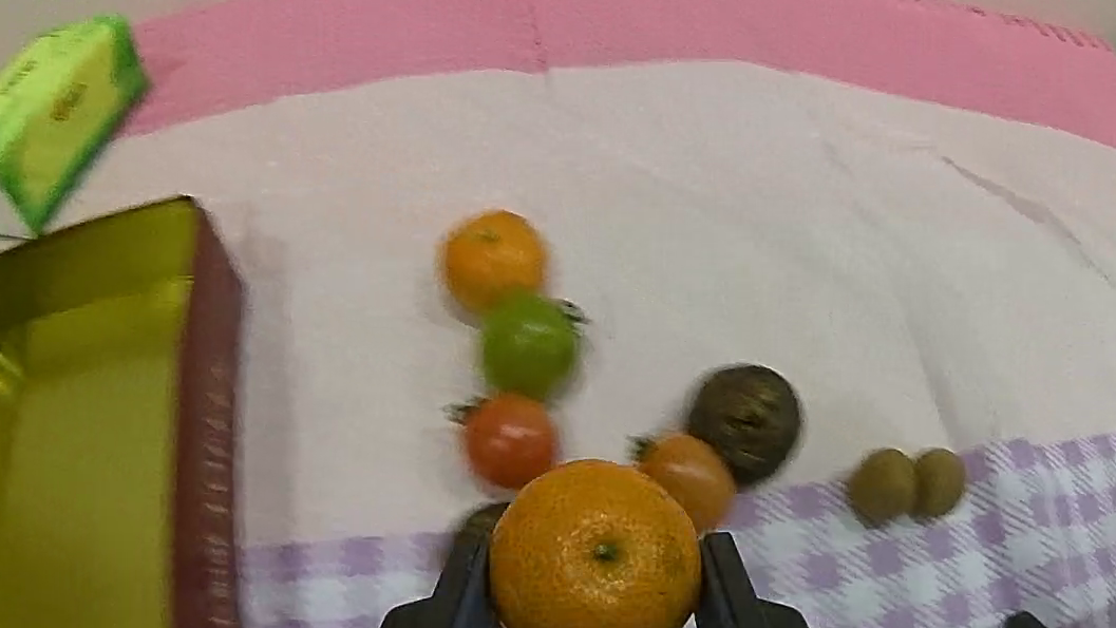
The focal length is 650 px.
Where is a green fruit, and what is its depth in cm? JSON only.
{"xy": [532, 340], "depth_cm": 21.1}
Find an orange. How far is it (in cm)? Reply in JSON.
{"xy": [590, 554], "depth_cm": 10.3}
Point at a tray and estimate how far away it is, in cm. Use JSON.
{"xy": [51, 483], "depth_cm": 19.5}
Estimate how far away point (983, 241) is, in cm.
30.1
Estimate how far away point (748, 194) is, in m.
0.296
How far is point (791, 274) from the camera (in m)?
0.274
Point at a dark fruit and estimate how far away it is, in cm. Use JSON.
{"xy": [743, 412], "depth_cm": 21.3}
